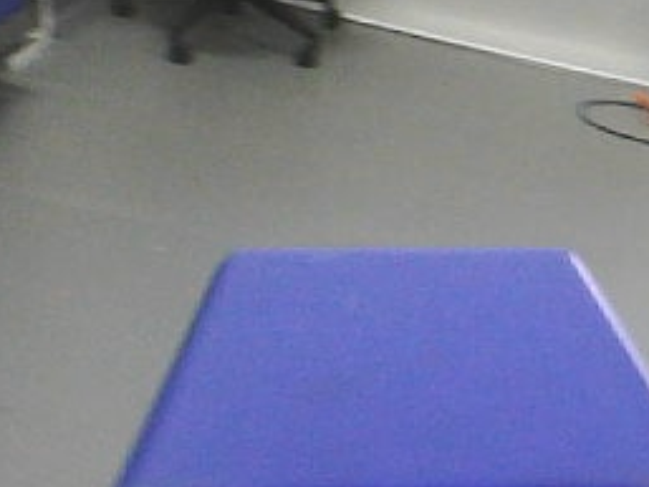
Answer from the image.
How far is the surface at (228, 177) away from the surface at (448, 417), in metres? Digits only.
2.598
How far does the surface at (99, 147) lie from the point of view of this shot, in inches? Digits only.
108.7
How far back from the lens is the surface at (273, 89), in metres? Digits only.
3.159
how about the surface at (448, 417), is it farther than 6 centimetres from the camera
yep
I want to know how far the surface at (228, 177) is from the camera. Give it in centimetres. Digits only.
267.3
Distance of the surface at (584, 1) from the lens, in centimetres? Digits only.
341.6
